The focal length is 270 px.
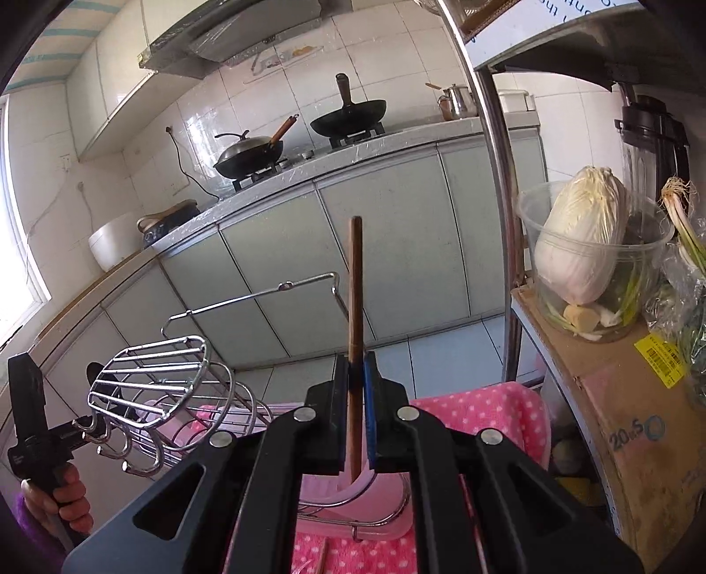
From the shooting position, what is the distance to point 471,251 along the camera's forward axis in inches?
34.15

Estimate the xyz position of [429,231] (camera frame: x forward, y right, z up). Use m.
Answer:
(0.845, 0.243, 0.194)

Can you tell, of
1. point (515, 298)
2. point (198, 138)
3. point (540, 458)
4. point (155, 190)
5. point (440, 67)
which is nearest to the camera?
point (540, 458)

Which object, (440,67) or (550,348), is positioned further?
(440,67)

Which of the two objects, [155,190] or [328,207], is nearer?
[328,207]

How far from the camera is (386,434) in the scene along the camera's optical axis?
74 mm

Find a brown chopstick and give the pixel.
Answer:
[354,304]

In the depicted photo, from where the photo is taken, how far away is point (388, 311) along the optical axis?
1019 mm

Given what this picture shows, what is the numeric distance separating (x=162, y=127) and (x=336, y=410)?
73.47 inches

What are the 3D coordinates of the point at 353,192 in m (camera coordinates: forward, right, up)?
(0.795, -0.002, 0.304)

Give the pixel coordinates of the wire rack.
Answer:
(150, 379)

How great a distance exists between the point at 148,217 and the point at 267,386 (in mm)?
924

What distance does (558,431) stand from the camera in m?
0.39

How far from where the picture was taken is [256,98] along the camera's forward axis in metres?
1.07

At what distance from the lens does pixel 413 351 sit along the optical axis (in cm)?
105.8

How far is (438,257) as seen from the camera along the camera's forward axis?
0.89 meters

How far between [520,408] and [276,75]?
61.31 inches

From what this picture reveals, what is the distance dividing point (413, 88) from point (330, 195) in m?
0.80

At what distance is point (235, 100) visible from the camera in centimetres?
107.1
